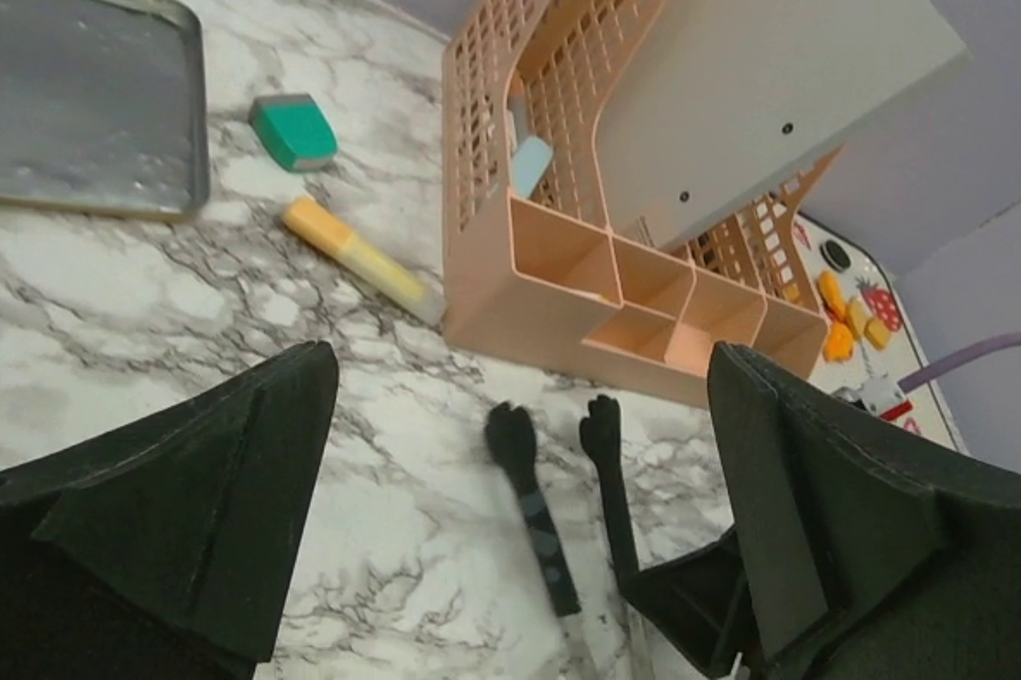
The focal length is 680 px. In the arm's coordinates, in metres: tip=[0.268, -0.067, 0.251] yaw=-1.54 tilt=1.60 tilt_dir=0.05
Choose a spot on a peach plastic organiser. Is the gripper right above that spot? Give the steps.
Peach plastic organiser: pixel (547, 290)
Where the gripper would land: (228, 618)
Gap right in the image ≈ 0.111 m
Gap up in the image ≈ 0.182 m
Image right, in the arm's axes = (cos(yaw), sin(yaw)) = (cos(-1.54), sin(-1.54)) = (0.031, -1.000)
Image up, in the arm's axes = (-sin(yaw), cos(yaw)) = (1.000, 0.031)
Move = gap right · image right + gap up · image up = 0.111 · (0.031, -1.000) + 0.182 · (1.000, 0.031) = (0.185, -0.105) m
Target = tip + move = (0.268, -0.067) + (0.185, -0.105) = (0.453, -0.172) m
Distance to move = √(0.185² + (-0.105)²) = 0.213 m
Lined up (within 0.02 m)? 0.213 ≥ 0.02, so no
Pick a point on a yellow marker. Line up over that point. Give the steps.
Yellow marker: pixel (309, 221)
Where the gripper would land: (228, 618)
Gap right in the image ≈ -0.024 m (measured in the arm's xy plane; from this camera angle, the point appears right of the landing spot)
Gap up in the image ≈ 0.220 m
Image right, in the arm's axes = (cos(yaw), sin(yaw)) = (cos(-1.54), sin(-1.54)) = (0.031, -1.000)
Image up, in the arm's axes = (-sin(yaw), cos(yaw)) = (1.000, 0.031)
Move = gap right · image right + gap up · image up = -0.024 · (0.031, -1.000) + 0.220 · (1.000, 0.031) = (0.219, 0.031) m
Target = tip + move = (0.268, -0.067) + (0.219, 0.031) = (0.487, -0.036) m
Distance to move = √(0.219² + 0.031²) = 0.221 m
Lined up to begin with (within 0.02 m)? 0.221 ≥ 0.02, so no
